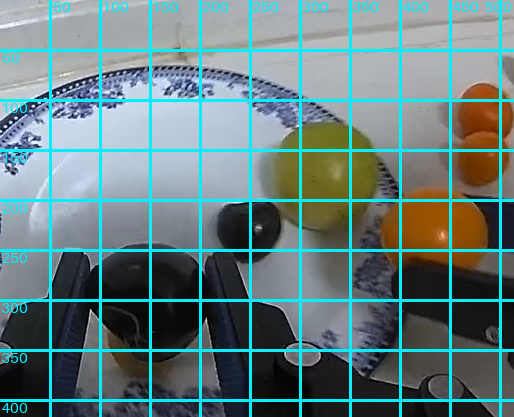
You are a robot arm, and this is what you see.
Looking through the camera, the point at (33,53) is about twenty-six centimetres away.
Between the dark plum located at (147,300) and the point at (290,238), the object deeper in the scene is the point at (290,238).
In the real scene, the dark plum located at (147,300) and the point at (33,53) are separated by twenty-three centimetres, point to point.
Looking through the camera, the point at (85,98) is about twenty-five centimetres away.
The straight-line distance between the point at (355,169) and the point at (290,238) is four centimetres.
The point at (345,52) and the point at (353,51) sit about one centimetre from each other.
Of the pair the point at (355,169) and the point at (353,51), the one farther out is the point at (353,51).
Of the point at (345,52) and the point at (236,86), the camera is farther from the point at (345,52).
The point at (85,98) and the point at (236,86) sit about nine centimetres from each other.
